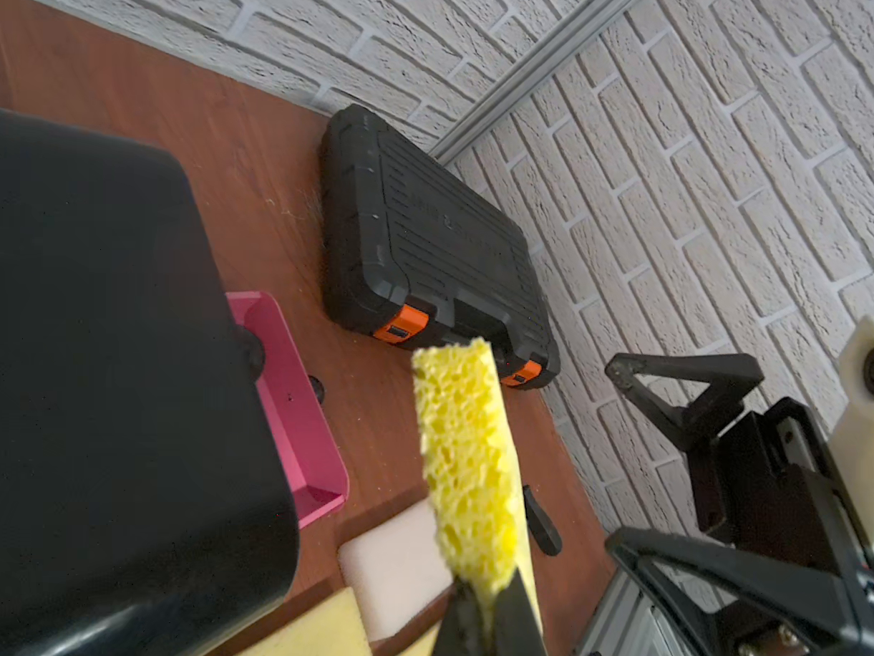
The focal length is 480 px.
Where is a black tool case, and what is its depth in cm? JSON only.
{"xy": [431, 279], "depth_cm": 52.9}
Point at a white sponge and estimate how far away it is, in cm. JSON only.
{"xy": [394, 568], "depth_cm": 39.0}
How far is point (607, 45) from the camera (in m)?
0.76
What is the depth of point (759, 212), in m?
0.66
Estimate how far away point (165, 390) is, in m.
0.16
